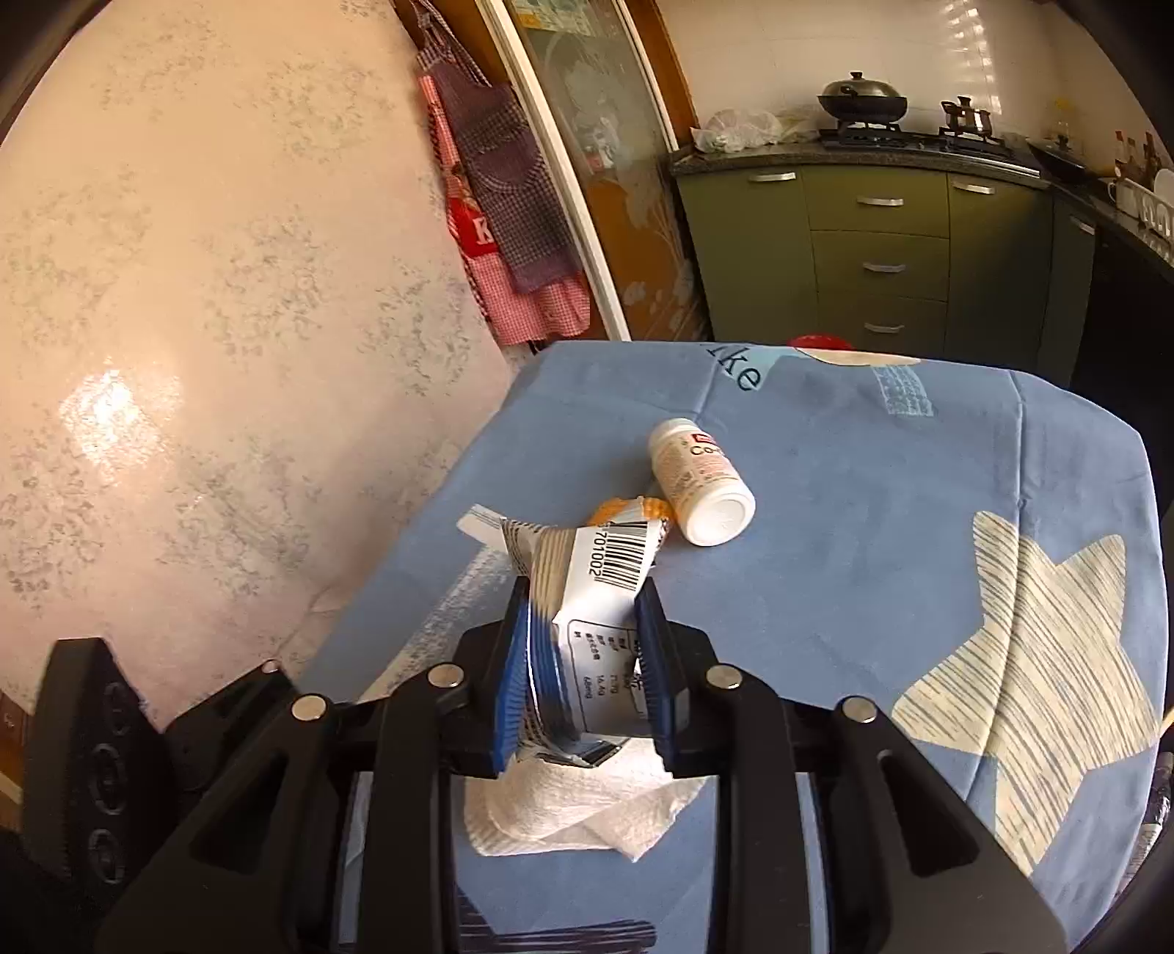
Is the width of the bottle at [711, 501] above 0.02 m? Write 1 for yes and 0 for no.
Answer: 1
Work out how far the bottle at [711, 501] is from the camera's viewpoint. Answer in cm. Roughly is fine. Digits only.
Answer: 25
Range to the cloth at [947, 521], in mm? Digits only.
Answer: 213
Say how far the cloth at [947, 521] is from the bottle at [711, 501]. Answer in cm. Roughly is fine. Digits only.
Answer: 16
